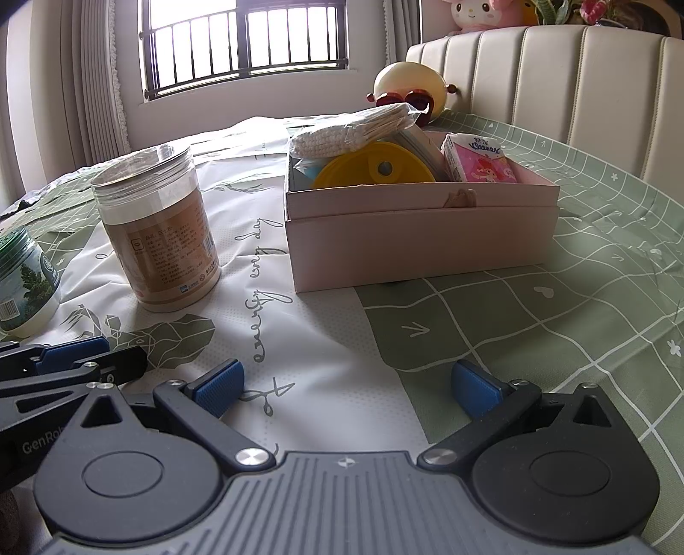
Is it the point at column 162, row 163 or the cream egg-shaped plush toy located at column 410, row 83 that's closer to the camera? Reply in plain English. Between the point at column 162, row 163 and the cream egg-shaped plush toy located at column 410, row 83, the one closer to the camera is the point at column 162, row 163.
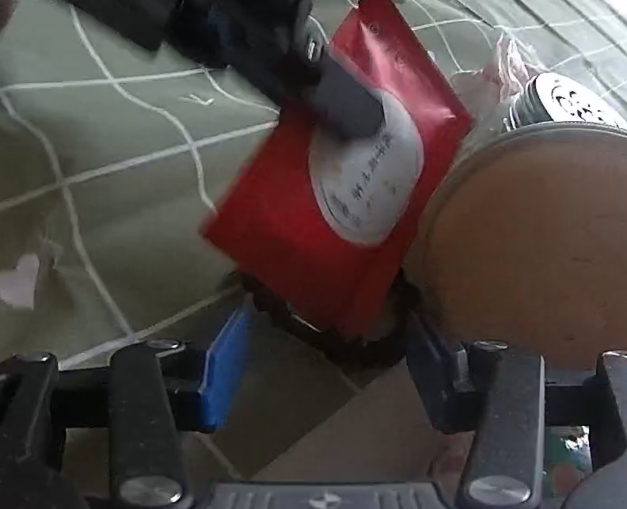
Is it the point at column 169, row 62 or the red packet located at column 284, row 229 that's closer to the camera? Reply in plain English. Between the point at column 169, row 62 and the red packet located at column 284, row 229, the one closer to the camera is the red packet located at column 284, row 229.
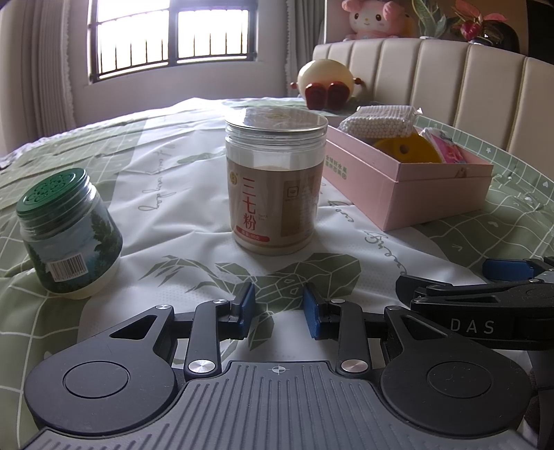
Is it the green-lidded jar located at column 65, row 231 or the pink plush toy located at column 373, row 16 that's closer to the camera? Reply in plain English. Between the green-lidded jar located at column 65, row 231 and the pink plush toy located at column 373, row 16, the one closer to the camera is the green-lidded jar.
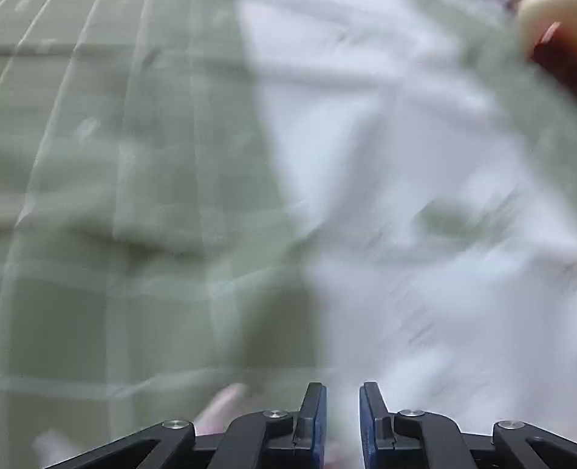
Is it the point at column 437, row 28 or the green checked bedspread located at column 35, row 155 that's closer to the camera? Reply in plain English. Between the point at column 437, row 28 and the green checked bedspread located at column 35, row 155, the one closer to the camera is the green checked bedspread located at column 35, row 155.
